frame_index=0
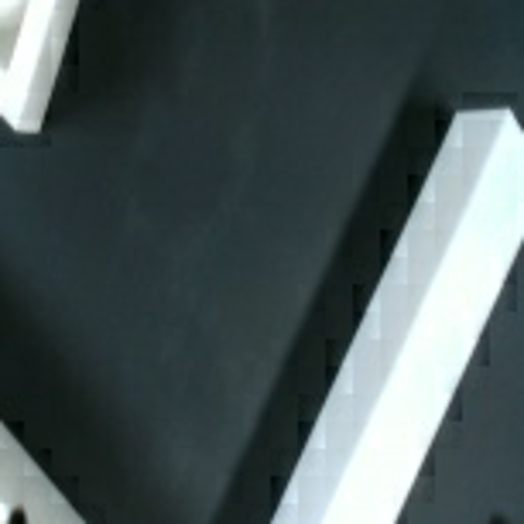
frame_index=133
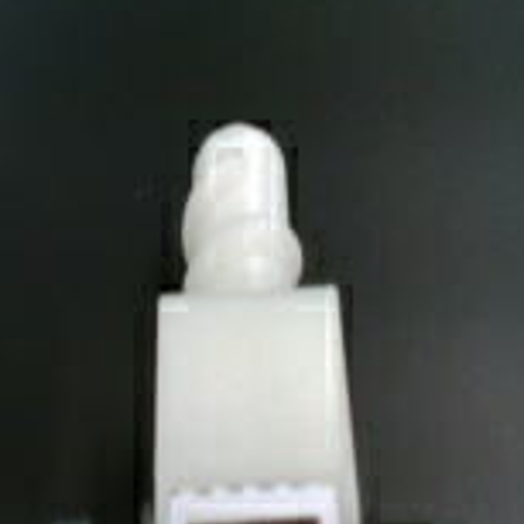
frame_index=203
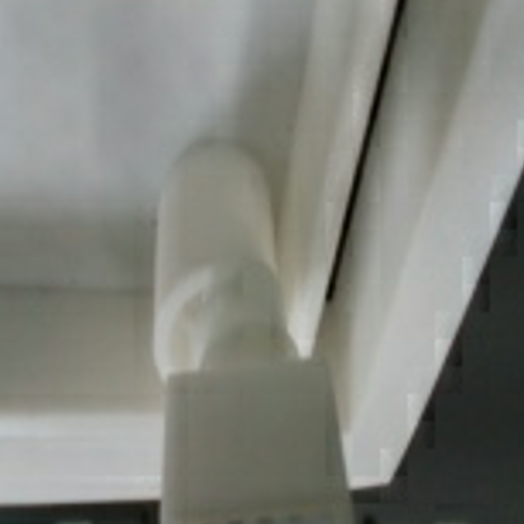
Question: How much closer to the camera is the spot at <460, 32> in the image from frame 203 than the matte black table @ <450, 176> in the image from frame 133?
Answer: 0.029 m.

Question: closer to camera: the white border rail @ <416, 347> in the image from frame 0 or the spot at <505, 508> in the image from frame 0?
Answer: The white border rail @ <416, 347> in the image from frame 0.

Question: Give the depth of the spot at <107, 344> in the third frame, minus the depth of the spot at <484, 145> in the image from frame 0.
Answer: -0.032 m.

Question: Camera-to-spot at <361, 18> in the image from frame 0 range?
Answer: Roughly 0.199 m.

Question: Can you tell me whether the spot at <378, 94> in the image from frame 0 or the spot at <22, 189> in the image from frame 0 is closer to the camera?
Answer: The spot at <22, 189> in the image from frame 0.

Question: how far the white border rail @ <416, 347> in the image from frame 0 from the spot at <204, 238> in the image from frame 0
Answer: Roughly 0.075 m.

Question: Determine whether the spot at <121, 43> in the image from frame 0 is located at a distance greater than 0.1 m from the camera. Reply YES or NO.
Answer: YES.

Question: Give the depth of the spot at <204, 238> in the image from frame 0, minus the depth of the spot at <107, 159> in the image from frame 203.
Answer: 0.049 m.

